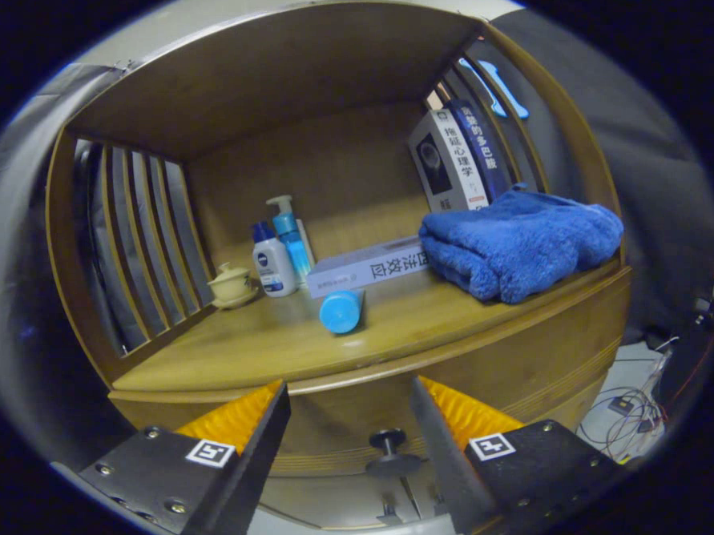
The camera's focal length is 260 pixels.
1. Tracing a straight line with your finger from the blue cylinder seen at (342, 311) toward the lidded cup, do you move left or right?
left
2. For a viewer looking at a mirror reflection of this photo, which item sits on the left-hand side, the blue cylinder seen at (342, 311) or the lidded cup?
the blue cylinder
3. If you moved straight from the lens to each object at the same pace, which trip, to the blue cylinder seen at (342, 311) or the lidded cup, would be slower?
the lidded cup
4. Is it correct to say that the blue cylinder seen at (342, 311) sits nearer to the camera than the lidded cup?
yes
